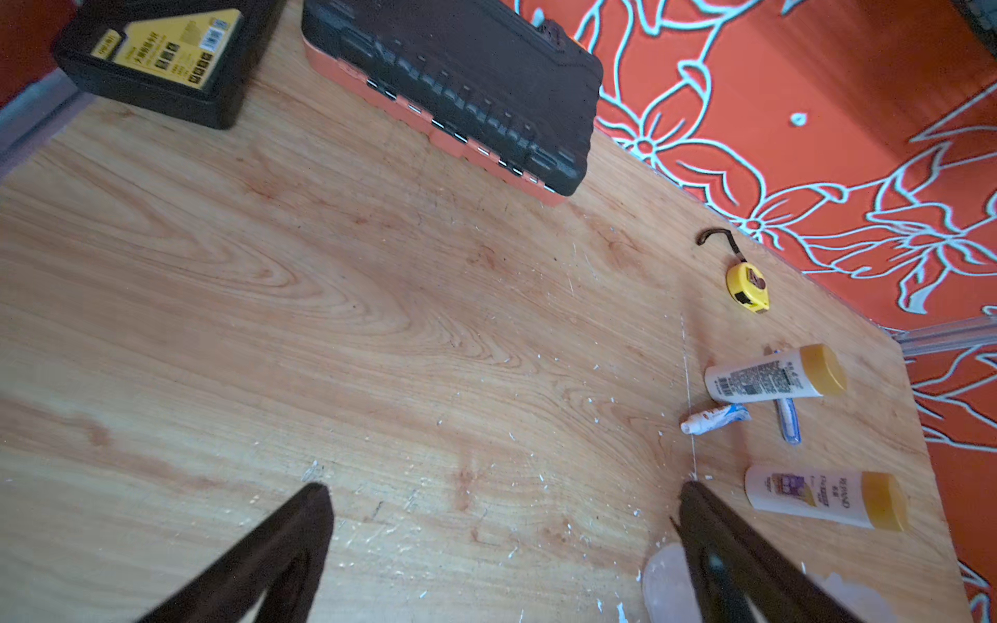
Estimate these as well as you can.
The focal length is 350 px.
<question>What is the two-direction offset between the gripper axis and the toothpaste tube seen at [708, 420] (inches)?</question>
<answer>8.3 right and 7.0 down</answer>
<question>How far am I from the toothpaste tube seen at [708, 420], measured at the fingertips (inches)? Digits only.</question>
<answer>13.6</answer>
